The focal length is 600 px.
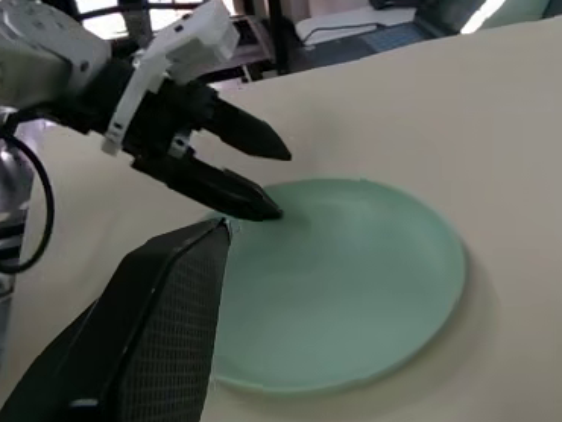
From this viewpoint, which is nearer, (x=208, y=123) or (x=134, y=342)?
(x=134, y=342)

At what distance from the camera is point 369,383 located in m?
0.322

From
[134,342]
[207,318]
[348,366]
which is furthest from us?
[348,366]

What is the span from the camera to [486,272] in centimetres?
37.0

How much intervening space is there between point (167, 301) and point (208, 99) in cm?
32.7

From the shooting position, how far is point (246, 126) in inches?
16.58

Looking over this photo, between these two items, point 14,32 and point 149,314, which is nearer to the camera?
point 149,314

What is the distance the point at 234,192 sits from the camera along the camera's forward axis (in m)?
0.399

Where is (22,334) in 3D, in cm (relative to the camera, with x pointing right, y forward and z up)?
(-16.0, 39.7, -7.7)

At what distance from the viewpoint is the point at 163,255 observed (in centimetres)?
8.1

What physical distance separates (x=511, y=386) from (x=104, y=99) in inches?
11.05

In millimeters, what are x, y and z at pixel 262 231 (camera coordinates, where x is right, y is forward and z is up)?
(-12, 428, -14)

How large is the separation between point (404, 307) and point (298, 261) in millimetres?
81

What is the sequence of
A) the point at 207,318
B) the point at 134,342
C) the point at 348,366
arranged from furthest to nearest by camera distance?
the point at 348,366 > the point at 207,318 > the point at 134,342

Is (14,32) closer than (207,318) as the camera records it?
No

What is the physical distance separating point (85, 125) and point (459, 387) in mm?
268

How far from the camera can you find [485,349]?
1.067 ft

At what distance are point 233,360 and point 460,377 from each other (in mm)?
127

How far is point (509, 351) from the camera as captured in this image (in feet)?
1.053

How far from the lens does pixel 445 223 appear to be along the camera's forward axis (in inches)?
15.17

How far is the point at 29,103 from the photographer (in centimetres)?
35.8

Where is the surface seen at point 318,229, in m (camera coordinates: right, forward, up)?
(0.027, 0.423, -0.013)

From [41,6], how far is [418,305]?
0.283m
